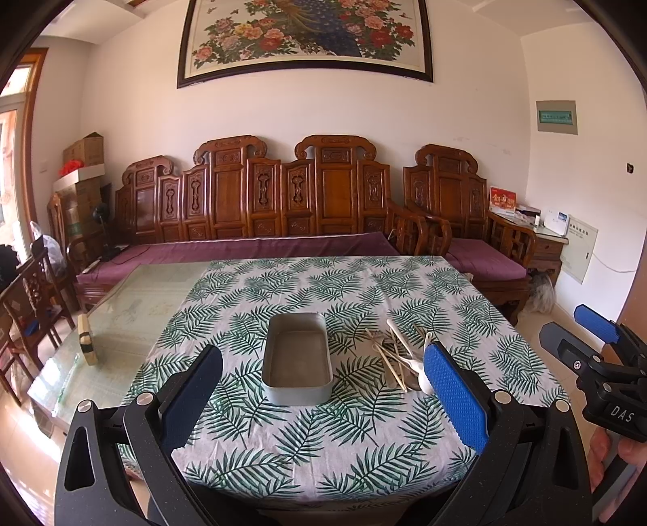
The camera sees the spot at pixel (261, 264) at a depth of 35.6 in.
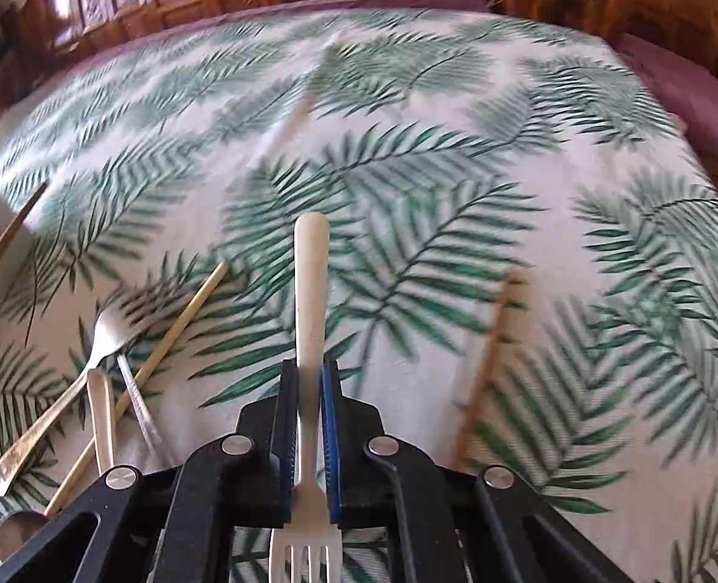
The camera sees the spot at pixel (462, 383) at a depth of 5.5 in.
